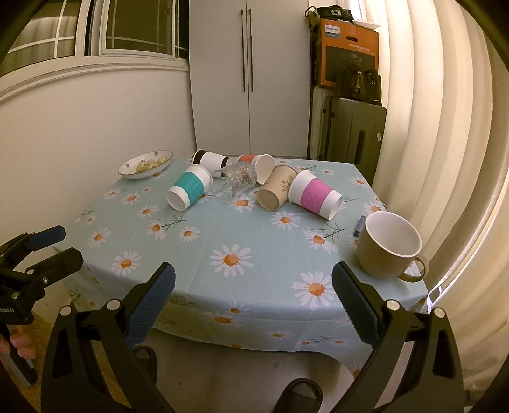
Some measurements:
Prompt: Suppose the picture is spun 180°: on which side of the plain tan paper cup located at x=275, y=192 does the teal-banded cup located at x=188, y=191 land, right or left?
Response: right

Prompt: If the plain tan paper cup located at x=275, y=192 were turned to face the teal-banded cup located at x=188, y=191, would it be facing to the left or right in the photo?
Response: left

